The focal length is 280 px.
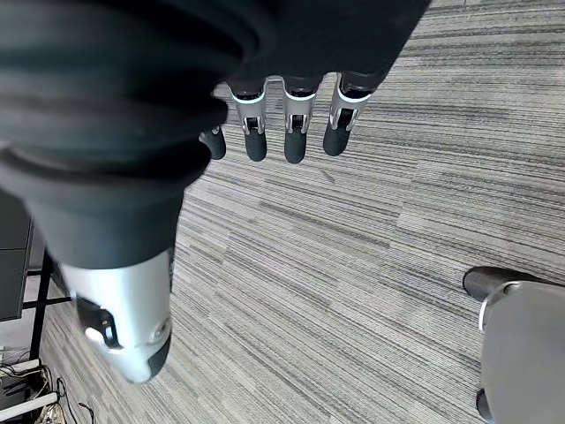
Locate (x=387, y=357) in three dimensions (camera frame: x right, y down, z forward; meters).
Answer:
(0.262, 0.293, 0.622)

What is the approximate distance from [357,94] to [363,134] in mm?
607

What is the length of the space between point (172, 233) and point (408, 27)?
81mm

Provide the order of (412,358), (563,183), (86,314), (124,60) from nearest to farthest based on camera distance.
(124,60)
(86,314)
(563,183)
(412,358)

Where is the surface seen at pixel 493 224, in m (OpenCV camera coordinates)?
(0.427, -0.001, 0.531)

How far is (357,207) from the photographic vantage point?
0.673 m

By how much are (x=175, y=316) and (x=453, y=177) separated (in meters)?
0.954

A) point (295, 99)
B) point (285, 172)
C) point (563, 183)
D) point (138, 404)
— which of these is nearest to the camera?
point (295, 99)

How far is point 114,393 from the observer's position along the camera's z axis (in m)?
1.225

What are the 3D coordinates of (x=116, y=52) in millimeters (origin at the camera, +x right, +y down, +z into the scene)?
(-23, -26, 42)

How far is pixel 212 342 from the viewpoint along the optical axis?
919mm

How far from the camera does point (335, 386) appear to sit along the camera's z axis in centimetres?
68.2

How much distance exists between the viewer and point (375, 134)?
0.654 m

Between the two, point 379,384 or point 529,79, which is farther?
point 379,384

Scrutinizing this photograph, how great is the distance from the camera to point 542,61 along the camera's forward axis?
49.7cm

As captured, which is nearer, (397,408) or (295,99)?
(295,99)

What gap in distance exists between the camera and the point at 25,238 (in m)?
1.191

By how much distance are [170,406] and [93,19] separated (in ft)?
4.054

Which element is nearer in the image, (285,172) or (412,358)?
(412,358)

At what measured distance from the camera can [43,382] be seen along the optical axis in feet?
5.584

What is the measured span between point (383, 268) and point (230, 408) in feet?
2.102

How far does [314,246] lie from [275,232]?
127 mm

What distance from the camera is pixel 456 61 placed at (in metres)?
0.570
